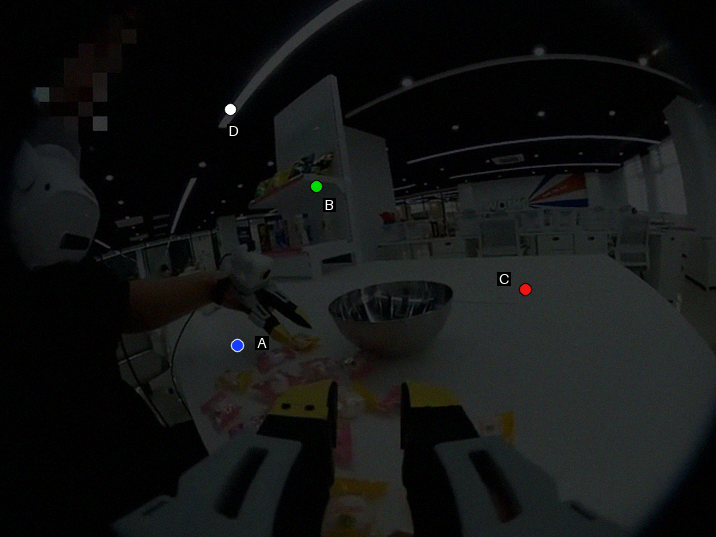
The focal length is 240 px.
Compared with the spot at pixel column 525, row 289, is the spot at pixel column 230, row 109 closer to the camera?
no

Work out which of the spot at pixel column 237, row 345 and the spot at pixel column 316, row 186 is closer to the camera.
the spot at pixel column 237, row 345

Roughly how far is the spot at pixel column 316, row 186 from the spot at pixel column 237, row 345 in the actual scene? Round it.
3 ft

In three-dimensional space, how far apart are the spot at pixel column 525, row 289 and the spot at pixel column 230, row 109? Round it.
10 ft

